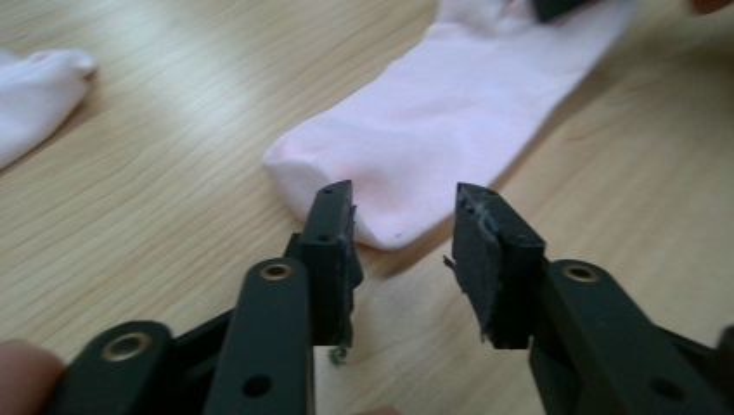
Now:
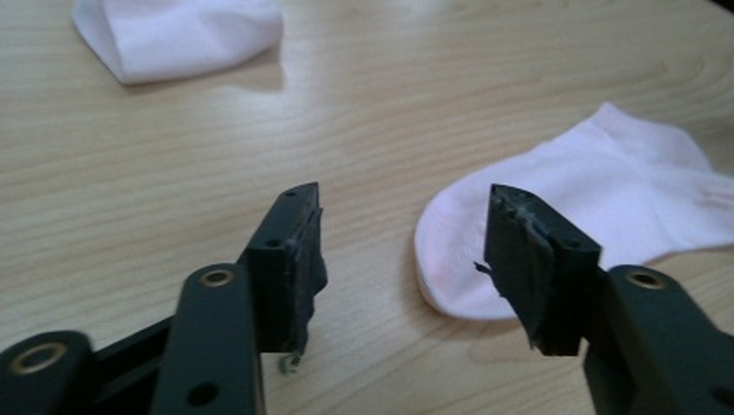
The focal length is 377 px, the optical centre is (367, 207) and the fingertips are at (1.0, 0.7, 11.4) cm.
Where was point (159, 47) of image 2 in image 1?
out of view
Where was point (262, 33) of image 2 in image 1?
[60, 93]
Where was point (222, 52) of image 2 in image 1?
[22, 132]
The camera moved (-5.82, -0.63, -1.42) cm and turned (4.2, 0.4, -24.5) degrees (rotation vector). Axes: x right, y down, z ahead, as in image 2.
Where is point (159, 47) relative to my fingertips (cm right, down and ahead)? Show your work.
Match in image 1: out of view, so can't triangulate
Estimated depth: about 17.2 cm
Right of the camera = (x - centre x) * depth / focal length = (159 - 367) * 17.2 / 377 = -9.5 cm
Down from the camera = (y - centre y) * depth / focal length = (47 - 207) * 17.2 / 377 = -7.3 cm
From the fingertips = (right, down, depth) - fingertips = (-9.5, -7.3, 17.2) - (1.0, 0.7, 11.4) = (-10.5, -8.0, 5.8) cm
Would the fingertips close on that exact spot? no
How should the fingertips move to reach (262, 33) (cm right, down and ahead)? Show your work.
Match in image 1: (60, 93)
Lens distortion: small
Corrected for the turn = (60, 93) rotated by (-4.2, -0.4, 24.5) degrees = (133, 8)
Shift in x = 133 - 262 = -129 px
Pixels from centre = 133 - 367 = -234 px
Depth = (focal length * move right - pixels from centre * move ahead) / shift = (377 * (-5.82) - (-234) * (-1.42)) / (-129) = (-2194.14 - 332.28) / (-129) = -2526.42 / (-129) = 19.6 cm
Right of the camera = (x - centre x) * depth / focal length = (262 - 367) * 19.6 / 377 = -5.5 cm
Down from the camera = (y - centre y) * depth / focal length = (33 - 207) * 19.6 / 377 = -9.0 cm
From the fingertips = (right, down, depth) - fingertips = (-5.5, -9.0, 19.6) - (1.0, 0.7, 11.4) = (-6.5, -9.7, 8.2) cm
Would the fingertips close on that exact spot? no
